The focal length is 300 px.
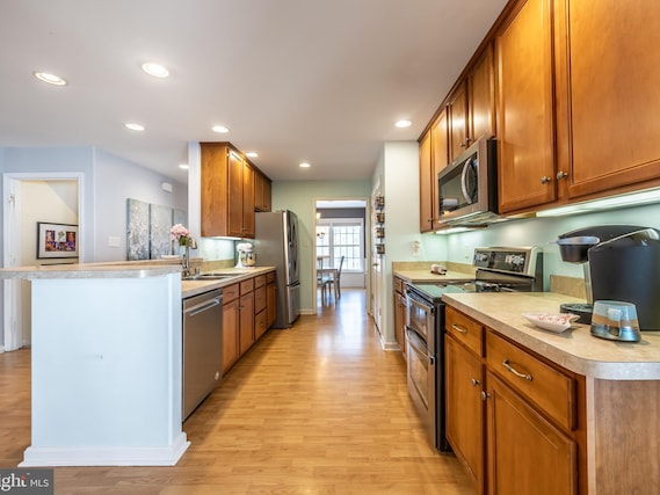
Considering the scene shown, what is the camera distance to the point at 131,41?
174cm

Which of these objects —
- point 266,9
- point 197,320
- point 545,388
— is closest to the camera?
point 545,388

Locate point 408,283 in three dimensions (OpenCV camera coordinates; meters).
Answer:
(0.63, 0.28, 2.33)

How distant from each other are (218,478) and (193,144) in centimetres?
312

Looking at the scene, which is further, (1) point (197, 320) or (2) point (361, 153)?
(2) point (361, 153)

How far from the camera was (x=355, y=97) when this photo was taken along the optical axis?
7.62ft

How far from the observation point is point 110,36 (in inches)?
67.1

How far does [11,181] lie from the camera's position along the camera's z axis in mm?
3601

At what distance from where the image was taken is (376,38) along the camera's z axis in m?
1.66

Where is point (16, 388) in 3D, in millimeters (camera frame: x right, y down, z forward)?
(-2568, 1167, 2597)

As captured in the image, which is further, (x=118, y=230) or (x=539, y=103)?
(x=118, y=230)

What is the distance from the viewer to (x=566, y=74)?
1.10 meters

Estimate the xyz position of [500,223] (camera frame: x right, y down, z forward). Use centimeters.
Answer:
(127, -18, 214)

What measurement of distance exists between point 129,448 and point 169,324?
0.69 metres

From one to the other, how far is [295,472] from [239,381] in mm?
1221

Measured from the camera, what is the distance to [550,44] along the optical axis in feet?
3.87

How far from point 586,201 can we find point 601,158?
16cm

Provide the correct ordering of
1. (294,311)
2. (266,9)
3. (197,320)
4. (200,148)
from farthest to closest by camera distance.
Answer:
(294,311) > (200,148) > (197,320) > (266,9)

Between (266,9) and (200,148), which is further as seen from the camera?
(200,148)

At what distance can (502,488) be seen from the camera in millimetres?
1024

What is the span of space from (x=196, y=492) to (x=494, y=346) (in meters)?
1.52

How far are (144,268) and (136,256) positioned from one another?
298 cm

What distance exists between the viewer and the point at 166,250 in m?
4.96
